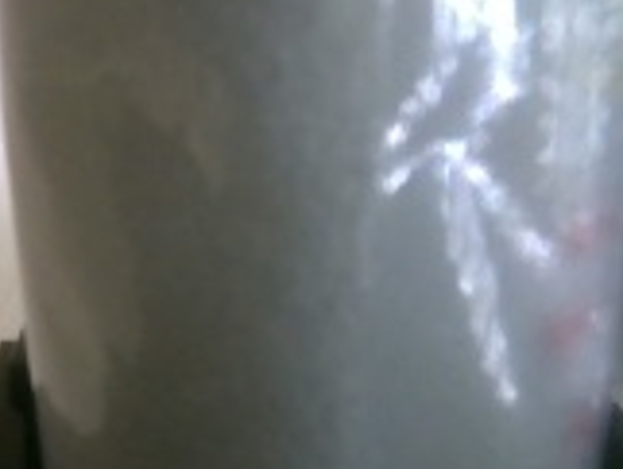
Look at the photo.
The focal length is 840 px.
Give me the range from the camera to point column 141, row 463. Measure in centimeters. Roughly 6.3 cm.
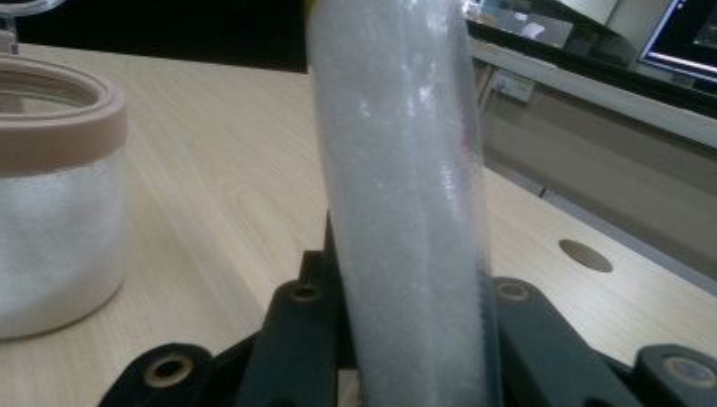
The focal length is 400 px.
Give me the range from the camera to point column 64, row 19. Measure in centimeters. Roughly 51.5 cm.
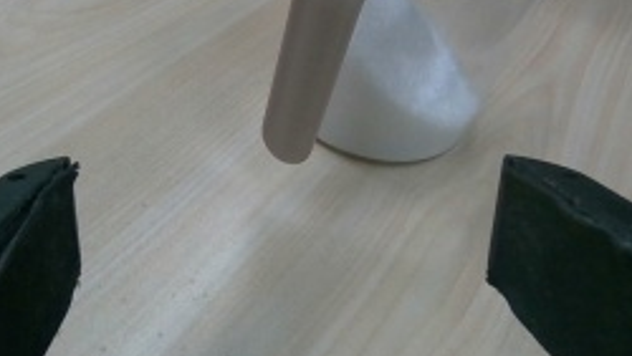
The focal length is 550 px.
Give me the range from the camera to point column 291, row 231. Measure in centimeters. Roughly 18.2 cm.
